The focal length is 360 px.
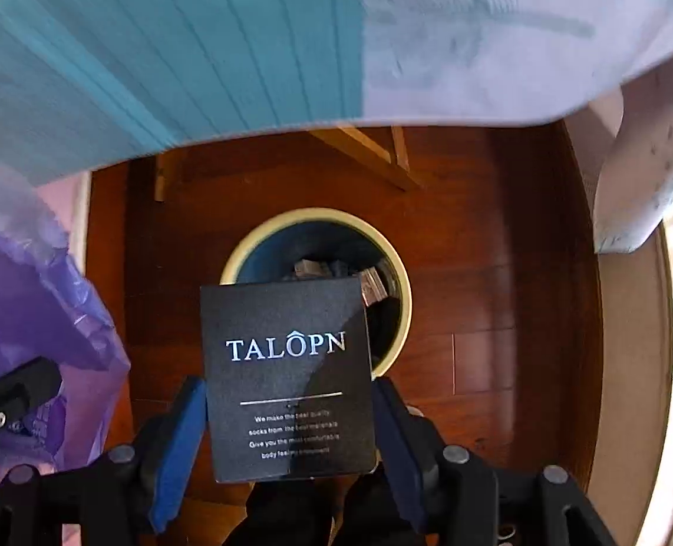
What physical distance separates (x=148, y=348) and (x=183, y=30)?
720 mm

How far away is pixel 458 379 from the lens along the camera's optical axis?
25.41 inches

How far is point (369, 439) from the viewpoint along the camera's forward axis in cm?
11.1

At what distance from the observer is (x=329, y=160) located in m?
0.705

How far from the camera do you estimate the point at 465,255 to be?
0.672m

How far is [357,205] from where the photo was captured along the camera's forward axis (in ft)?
2.269

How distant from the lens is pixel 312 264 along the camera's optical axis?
62.3 centimetres

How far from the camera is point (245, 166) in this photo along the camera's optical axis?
711mm

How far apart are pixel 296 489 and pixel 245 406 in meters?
0.569

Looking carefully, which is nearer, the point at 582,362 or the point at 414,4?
the point at 414,4

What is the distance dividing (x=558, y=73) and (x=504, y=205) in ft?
2.003

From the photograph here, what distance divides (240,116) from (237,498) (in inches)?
29.17

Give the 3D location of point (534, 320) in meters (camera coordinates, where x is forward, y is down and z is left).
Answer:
(0.651, 0.090, -0.407)

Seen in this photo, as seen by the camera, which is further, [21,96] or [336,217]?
[336,217]

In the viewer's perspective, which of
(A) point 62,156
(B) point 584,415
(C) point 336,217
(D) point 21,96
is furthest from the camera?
(B) point 584,415

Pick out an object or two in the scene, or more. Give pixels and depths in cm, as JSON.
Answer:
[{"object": "wooden floor", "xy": [492, 297], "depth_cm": 66.0}, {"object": "black TALOPN card", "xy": [289, 376], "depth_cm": 11.7}, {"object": "desk", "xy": [169, 32], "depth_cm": 9.3}, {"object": "round waste bin", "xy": [395, 273], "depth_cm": 43.6}]

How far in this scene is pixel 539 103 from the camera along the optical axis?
0.150 m

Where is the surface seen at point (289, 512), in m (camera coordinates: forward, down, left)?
(0.504, 0.401, 0.066)
